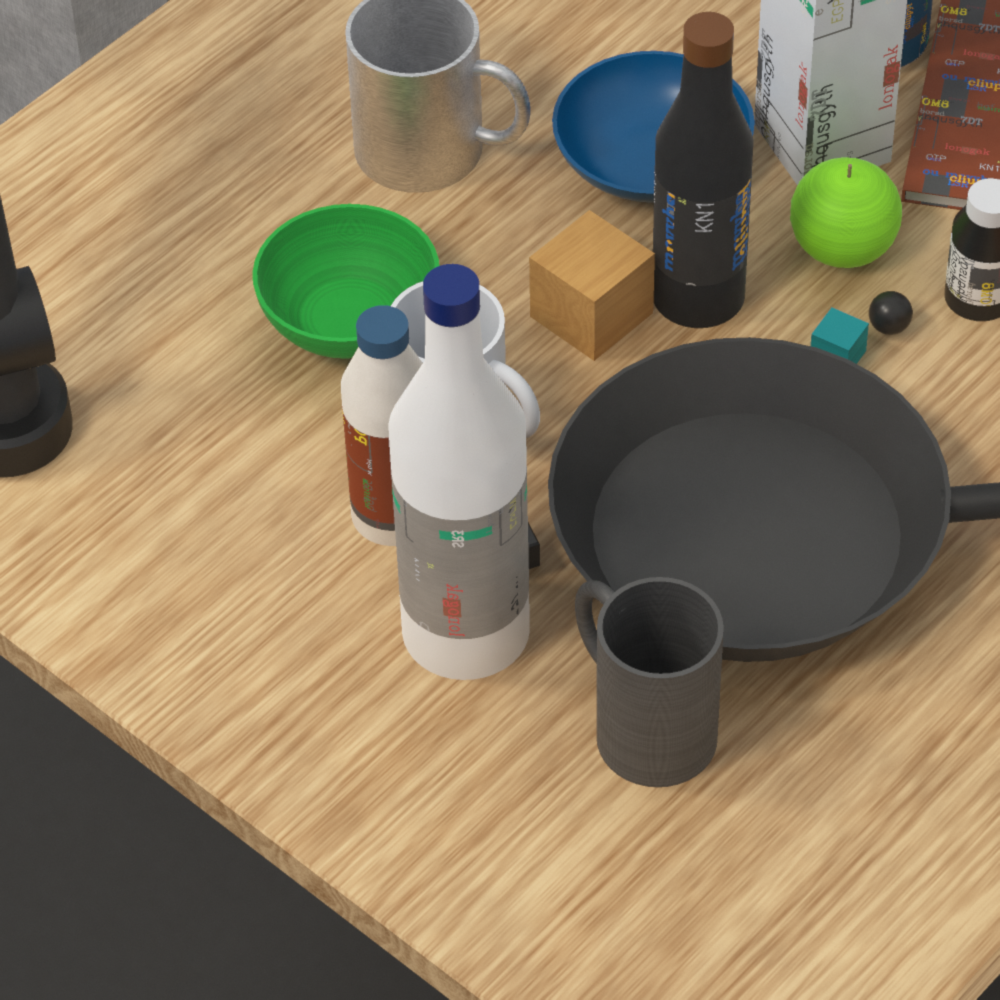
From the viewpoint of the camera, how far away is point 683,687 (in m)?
1.899

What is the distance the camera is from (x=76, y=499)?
2.113 meters

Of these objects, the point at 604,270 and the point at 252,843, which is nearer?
the point at 252,843

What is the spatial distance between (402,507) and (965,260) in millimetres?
444

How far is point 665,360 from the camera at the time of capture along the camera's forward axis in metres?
2.121

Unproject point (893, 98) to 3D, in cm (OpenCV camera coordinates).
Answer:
(25.6, -26.1, 223.5)

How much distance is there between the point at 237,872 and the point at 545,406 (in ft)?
3.189

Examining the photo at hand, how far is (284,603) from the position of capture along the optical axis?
2060mm

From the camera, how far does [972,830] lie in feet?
6.393

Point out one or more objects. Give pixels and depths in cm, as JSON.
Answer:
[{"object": "pan", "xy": [758, 489], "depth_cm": 210.3}, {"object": "ball", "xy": [890, 312], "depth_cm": 216.5}]

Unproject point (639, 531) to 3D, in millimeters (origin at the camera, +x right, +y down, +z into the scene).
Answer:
(84, 19, 2084)

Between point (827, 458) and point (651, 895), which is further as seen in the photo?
point (827, 458)

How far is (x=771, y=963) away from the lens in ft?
6.221

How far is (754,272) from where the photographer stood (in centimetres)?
222.2

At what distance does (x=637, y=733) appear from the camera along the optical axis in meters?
1.933

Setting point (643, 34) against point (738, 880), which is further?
point (643, 34)

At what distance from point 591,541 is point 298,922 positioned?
0.988 meters

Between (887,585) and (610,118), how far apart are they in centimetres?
42.6
